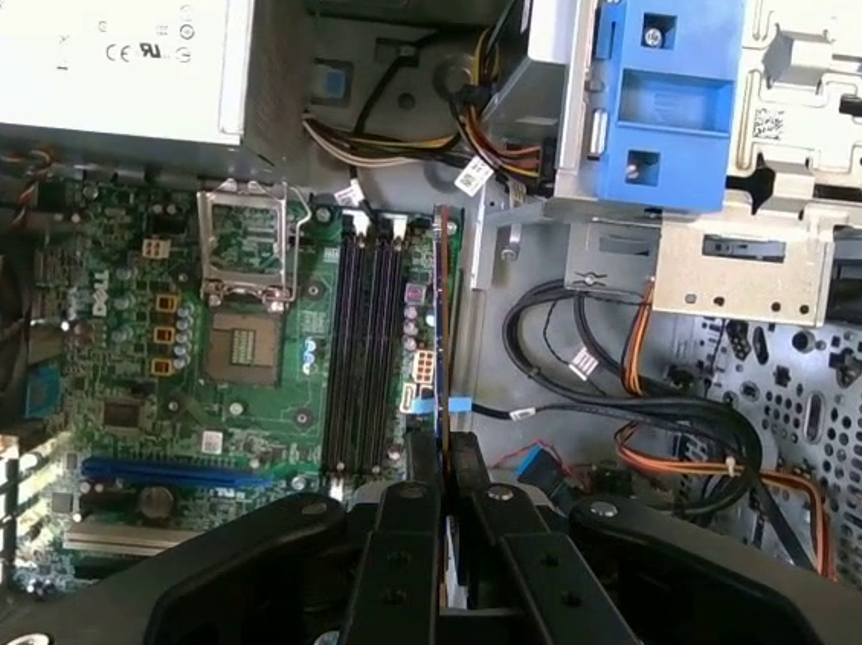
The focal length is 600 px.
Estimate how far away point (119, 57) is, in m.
0.20
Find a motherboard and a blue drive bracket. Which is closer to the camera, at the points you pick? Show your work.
Motherboard: at (244, 366), depth ≈ 34.9 cm
Blue drive bracket: at (669, 41), depth ≈ 19.3 cm
Depths: 19.3 < 34.9
Closer to the camera: blue drive bracket
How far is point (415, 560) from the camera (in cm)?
9.1
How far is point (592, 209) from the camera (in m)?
0.22
